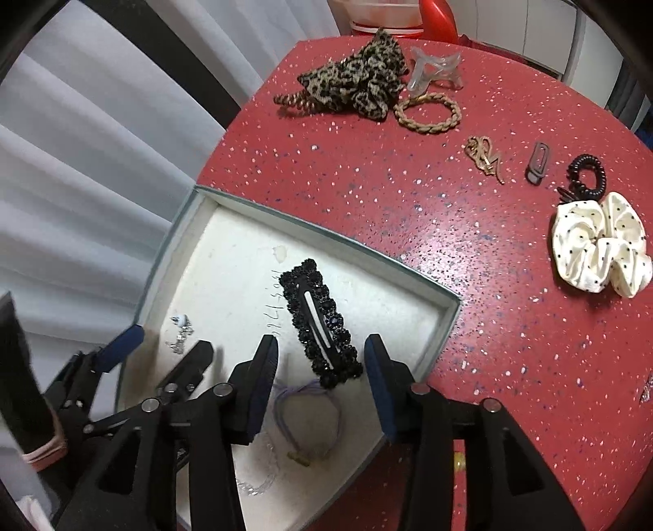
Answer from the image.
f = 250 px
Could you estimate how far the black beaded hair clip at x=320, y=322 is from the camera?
approx. 14.7 cm
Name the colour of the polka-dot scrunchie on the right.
Cream with dark dots
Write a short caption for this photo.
A robot gripper reaches over a box of hair accessories on a speckled table.
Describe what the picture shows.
A black gripper with blue tips hovers over a shallow white box holding a dark beaded hair clip and some jewellery, while scrunchies, hair ties and clips lie on a red speckled table beside it.
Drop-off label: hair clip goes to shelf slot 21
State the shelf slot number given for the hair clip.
The hair clip goes to shelf slot 21.
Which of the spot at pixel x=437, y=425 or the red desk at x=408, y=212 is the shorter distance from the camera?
the spot at pixel x=437, y=425
